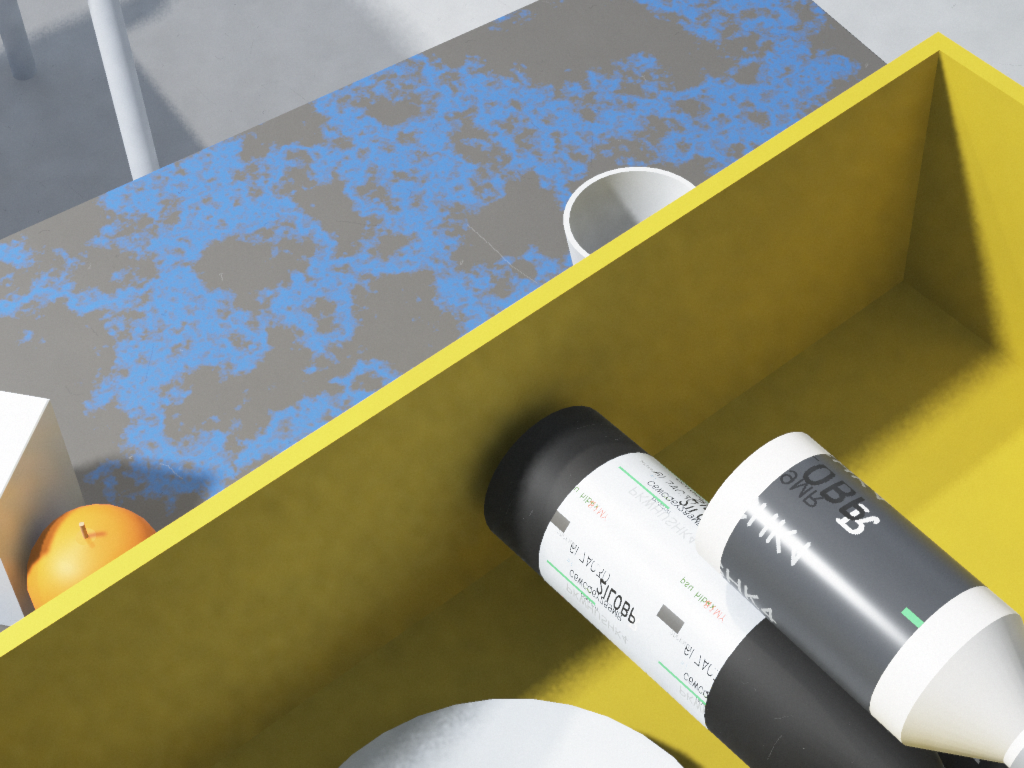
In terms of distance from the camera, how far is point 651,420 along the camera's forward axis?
1.029 metres

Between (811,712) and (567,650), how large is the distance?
0.182 meters

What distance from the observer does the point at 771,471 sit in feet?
2.662

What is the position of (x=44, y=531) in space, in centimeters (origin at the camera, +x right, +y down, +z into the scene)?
(-22.5, 7.1, 97.6)

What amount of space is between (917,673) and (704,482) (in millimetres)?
290

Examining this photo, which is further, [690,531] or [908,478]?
[908,478]

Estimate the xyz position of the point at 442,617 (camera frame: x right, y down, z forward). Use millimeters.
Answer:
(-34, 115, 995)

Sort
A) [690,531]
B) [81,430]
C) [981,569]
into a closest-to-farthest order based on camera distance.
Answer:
[690,531]
[981,569]
[81,430]

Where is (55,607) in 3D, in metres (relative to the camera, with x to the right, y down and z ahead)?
(-0.182, 0.089, 0.806)

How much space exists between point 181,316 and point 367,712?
11.21 inches

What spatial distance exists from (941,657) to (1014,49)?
5.371 ft

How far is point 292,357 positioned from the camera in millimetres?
1112

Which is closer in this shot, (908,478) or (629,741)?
(629,741)

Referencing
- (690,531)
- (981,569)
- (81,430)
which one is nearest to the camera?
(690,531)

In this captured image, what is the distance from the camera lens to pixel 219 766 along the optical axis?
0.946 m

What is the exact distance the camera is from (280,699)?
3.122ft

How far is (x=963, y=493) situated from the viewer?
1030 mm

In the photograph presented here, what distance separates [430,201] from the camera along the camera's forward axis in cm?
118.5

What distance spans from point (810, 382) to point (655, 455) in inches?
3.81

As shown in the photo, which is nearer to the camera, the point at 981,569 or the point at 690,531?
the point at 690,531

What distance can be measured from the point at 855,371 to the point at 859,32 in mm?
1296

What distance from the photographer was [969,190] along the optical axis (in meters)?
1.037

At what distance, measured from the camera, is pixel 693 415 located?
1.056 metres
